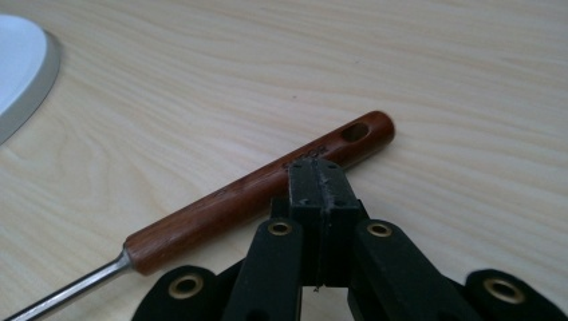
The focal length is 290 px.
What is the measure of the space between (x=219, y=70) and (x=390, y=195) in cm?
13.6

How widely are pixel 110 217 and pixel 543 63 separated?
252mm

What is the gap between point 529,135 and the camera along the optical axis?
0.467 ft

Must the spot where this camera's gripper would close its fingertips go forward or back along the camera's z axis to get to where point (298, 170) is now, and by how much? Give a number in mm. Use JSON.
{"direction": "back", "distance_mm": 18}

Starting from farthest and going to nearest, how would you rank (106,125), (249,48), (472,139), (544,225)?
(249,48) → (106,125) → (472,139) → (544,225)

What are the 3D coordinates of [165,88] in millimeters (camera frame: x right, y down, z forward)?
(-77, -48, 190)

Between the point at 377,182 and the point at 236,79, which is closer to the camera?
the point at 377,182

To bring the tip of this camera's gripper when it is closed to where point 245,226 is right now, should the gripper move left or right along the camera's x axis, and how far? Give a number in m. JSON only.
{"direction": "left", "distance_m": 0.025}

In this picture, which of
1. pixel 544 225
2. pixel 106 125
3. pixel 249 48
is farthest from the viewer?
pixel 249 48

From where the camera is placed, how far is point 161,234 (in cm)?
11.3

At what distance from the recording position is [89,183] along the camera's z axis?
15.2 centimetres

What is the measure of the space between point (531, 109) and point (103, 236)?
0.731 ft

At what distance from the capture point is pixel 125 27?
0.791ft

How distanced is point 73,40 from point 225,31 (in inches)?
5.10

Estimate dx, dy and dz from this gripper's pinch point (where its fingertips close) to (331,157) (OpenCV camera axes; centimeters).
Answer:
(1.2, -1.0, 1.3)

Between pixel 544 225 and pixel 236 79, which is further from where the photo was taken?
pixel 236 79

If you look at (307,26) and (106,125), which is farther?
(307,26)

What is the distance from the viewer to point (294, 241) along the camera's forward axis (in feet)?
0.22

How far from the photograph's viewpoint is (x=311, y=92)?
175mm

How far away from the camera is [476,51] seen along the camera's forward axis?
18.1 centimetres

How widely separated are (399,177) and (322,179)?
0.07 meters

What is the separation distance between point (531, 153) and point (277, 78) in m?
0.14

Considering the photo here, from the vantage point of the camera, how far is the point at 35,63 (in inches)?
7.95

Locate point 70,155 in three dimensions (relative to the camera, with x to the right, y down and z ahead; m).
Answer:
(-0.121, -0.003, 0.164)

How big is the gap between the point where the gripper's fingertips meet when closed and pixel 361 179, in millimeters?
37

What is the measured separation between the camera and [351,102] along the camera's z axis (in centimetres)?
16.7

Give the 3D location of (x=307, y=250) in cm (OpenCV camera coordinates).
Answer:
(0.6, 2.4, 7.6)
